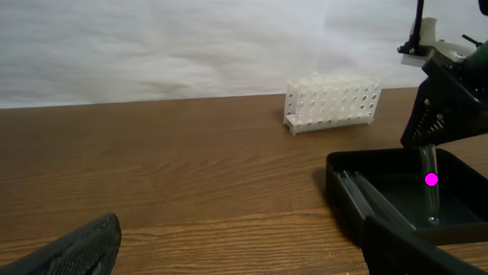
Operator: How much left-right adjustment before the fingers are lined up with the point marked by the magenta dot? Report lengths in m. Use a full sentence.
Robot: The horizontal offset in the image from the tool tip to the point marked by the magenta dot is 0.219m to the right.
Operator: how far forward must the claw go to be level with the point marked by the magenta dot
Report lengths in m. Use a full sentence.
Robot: To be level with the point marked by the magenta dot, the gripper must still advance 0.184m.
